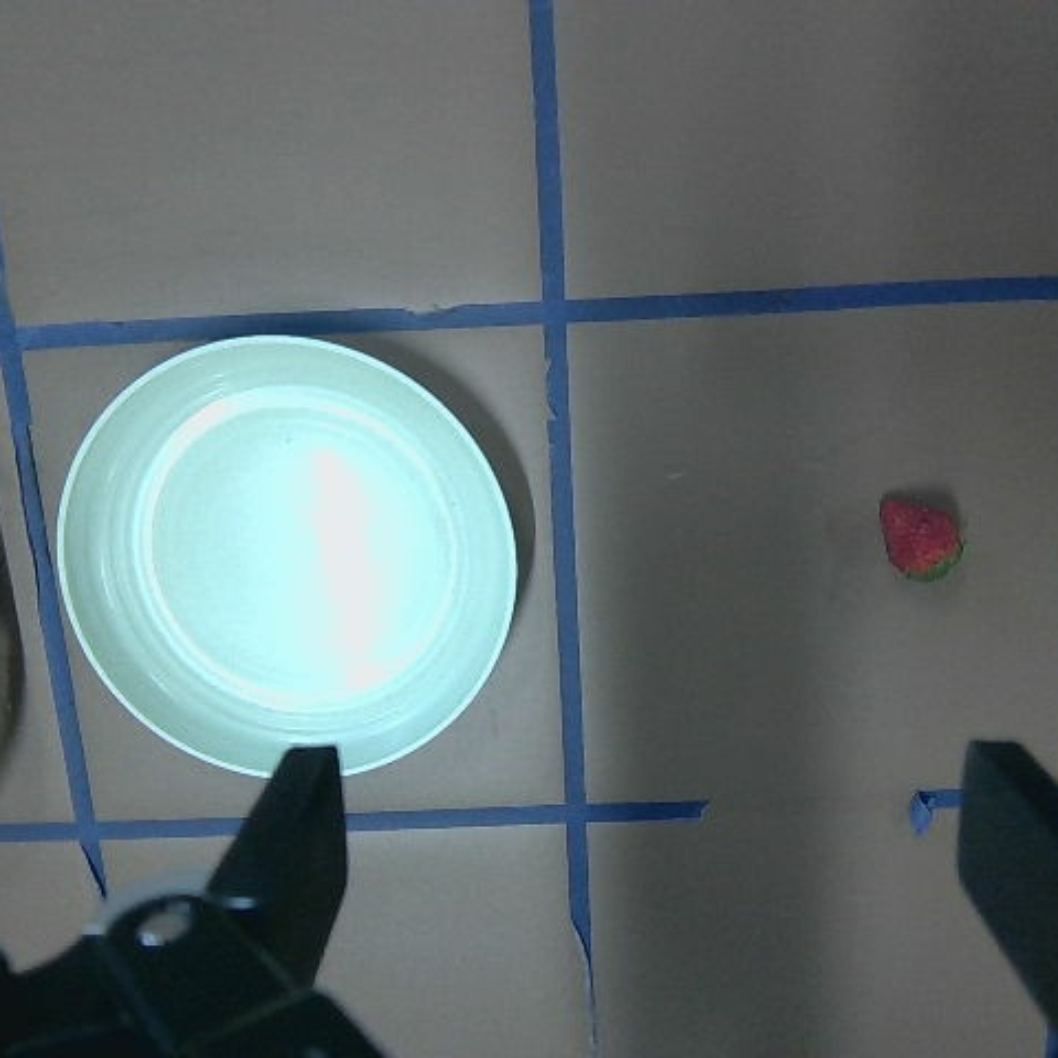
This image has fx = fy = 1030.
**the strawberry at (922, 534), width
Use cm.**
About 3.1 centimeters.

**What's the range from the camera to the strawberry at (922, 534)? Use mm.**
About 436 millimeters.

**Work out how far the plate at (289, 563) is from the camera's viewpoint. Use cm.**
About 46.0 centimeters.

